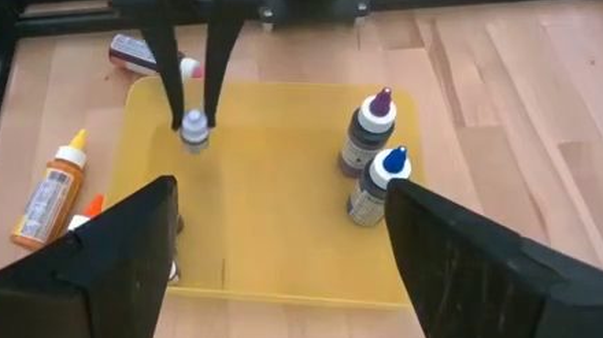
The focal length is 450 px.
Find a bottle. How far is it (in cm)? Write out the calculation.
Pixel: (41, 223)
Edges: (29, 248), (85, 137)
Span in the image = √((85 − 29)² + (248 − 137)²) = 124 px
True span ≈ 11.4 cm
Depth = focal length × true span / span in the image = 450 × 11.4 / 124 = 41.4 cm
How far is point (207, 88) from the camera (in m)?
0.264
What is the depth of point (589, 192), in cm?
40.7
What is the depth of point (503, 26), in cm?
51.1
